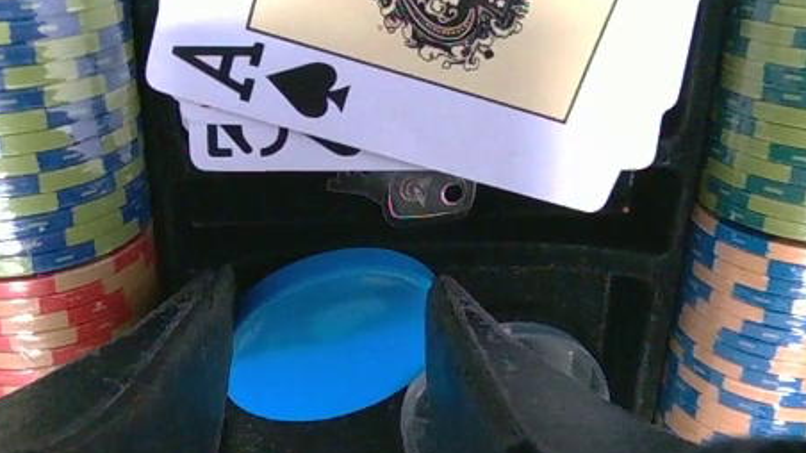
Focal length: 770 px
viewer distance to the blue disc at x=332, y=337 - 0.15 meters
